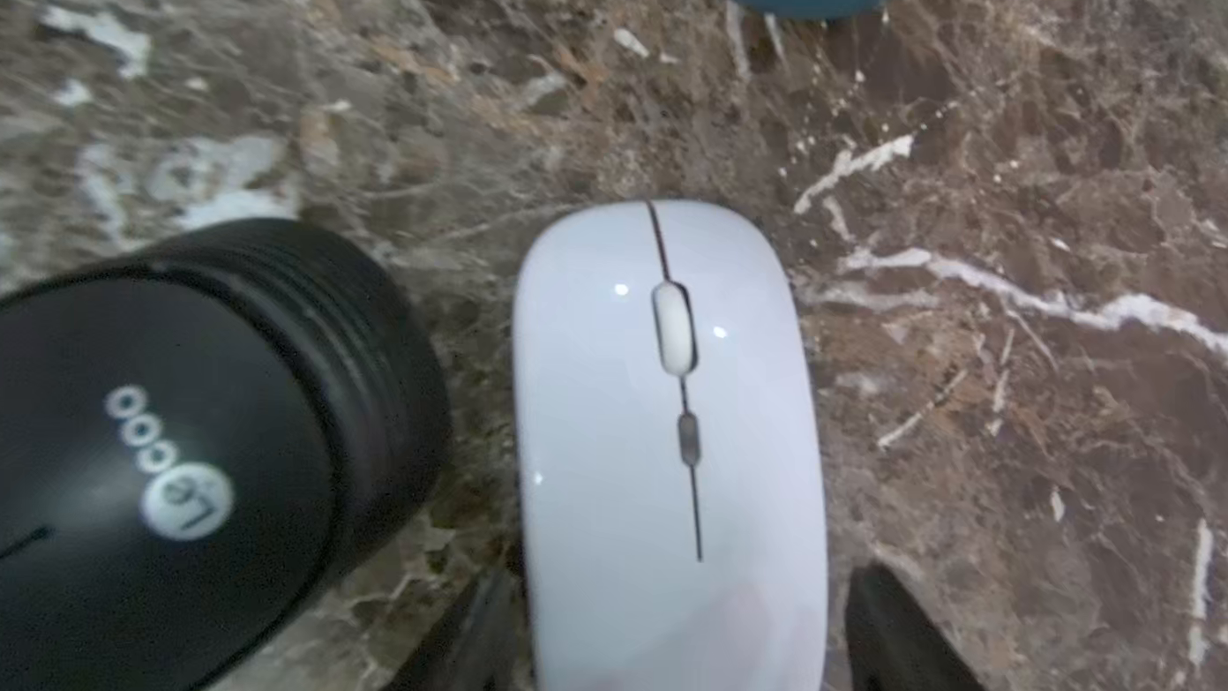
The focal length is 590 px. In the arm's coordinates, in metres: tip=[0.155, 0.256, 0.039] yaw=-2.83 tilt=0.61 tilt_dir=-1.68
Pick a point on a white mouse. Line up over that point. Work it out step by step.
White mouse: pixel (677, 598)
Where the gripper would land: (668, 588)
Gap right in the image ≈ 0.002 m
Gap up in the image ≈ -0.002 m
Image right, in the arm's axes = (cos(yaw), sin(yaw)) = (cos(-2.83), sin(-2.83)) = (-0.952, -0.307)
Image up, in the arm's axes = (-sin(yaw), cos(yaw)) = (0.307, -0.952)
Move = gap right * image right + gap up * image up = 0.002 * (-0.952, -0.307) + (-0.002) * (0.307, -0.952) = (-0.003, 0.001) m
Target = tip + move = (0.155, 0.256) + (-0.003, 0.001) = (0.152, 0.257) m
Distance to move = sqrt((-0.003)^2 + 0.001^2) = 0.003 m
Already lined up (within 0.02 m)? 0.003 < 0.02, so yes
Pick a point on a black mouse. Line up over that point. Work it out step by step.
Black mouse: pixel (143, 451)
Where the gripper would land: (668, 588)
Gap right in the image ≈ -0.071 m
Gap up in the image ≈ 0.026 m
Image right, in the arm's axes = (cos(yaw), sin(yaw)) = (cos(-2.83), sin(-2.83)) = (-0.952, -0.307)
Image up, in the arm's axes = (-sin(yaw), cos(yaw)) = (0.307, -0.952)
Move = gap right * image right + gap up * image up = -0.071 * (-0.952, -0.307) + 0.026 * (0.307, -0.952) = (0.076, -0.003) m
Target = tip + move = (0.155, 0.256) + (0.076, -0.003) = (0.231, 0.253) m
Distance to move = sqrt(0.076^2 + (-0.003)^2) = 0.076 m
Already lined up (within 0.02 m)? 0.076 >= 0.02, so no
